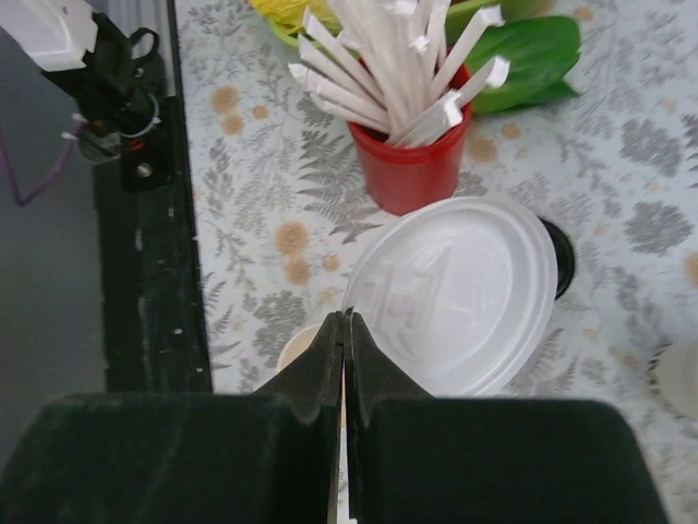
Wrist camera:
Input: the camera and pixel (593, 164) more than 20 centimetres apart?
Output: Yes.
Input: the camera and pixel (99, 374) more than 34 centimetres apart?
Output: Yes.
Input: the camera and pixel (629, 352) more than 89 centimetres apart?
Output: No.
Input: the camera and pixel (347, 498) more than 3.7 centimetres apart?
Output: Yes.
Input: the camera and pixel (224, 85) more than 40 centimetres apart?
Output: Yes.
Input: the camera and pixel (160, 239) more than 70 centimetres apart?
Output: No.
